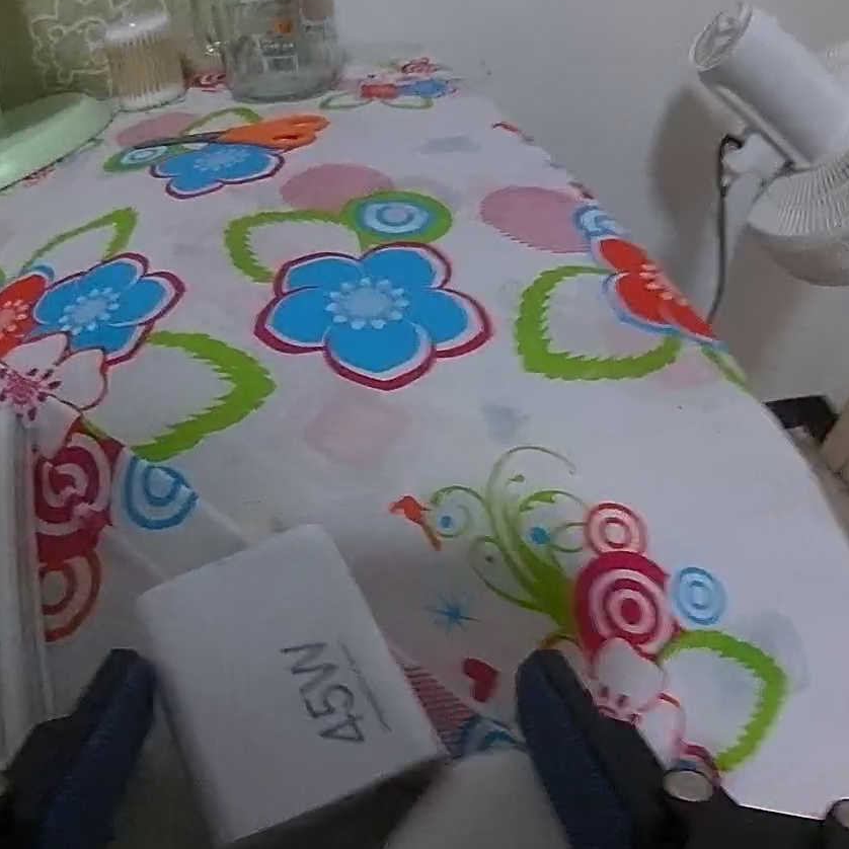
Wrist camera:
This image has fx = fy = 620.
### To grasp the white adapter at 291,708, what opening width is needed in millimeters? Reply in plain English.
About 43 mm across.

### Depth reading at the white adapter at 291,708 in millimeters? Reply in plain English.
Around 108 mm.

